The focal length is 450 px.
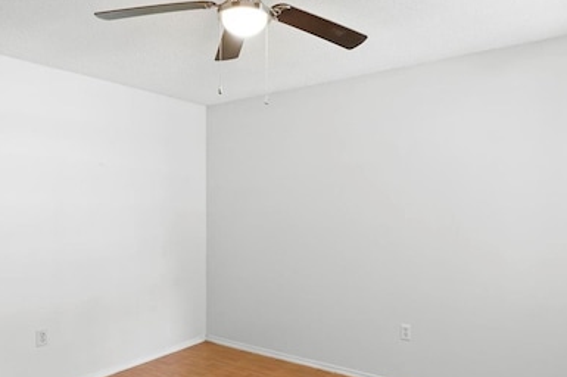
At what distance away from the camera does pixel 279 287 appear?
406 centimetres

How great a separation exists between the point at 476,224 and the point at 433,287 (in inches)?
21.6

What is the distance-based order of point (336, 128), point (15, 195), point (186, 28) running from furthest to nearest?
point (336, 128), point (15, 195), point (186, 28)

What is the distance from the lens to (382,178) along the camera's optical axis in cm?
353

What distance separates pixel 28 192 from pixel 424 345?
311cm

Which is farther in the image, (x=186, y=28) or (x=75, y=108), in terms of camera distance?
(x=75, y=108)

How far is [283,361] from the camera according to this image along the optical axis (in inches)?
155

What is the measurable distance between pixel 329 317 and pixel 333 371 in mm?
451

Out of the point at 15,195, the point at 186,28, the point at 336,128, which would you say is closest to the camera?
the point at 186,28

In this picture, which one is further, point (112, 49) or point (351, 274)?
point (351, 274)

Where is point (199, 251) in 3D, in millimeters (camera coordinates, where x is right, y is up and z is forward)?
(-864, -647, 4551)

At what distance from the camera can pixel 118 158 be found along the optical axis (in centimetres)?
384

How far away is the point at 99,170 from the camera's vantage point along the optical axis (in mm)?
3695

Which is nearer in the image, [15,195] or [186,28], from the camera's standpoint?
[186,28]

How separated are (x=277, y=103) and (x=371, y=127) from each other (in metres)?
0.98

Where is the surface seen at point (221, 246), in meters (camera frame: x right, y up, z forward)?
(-0.63, -0.59, 4.49)

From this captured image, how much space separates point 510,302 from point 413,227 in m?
0.81

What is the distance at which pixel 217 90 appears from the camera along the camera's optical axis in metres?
4.08

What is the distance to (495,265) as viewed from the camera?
3.02 meters

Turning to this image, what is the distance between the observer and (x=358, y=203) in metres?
3.63

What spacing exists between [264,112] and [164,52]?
1.35 meters

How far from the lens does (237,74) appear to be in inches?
141

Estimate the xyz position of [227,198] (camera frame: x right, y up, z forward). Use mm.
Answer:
(-564, -102, 4475)
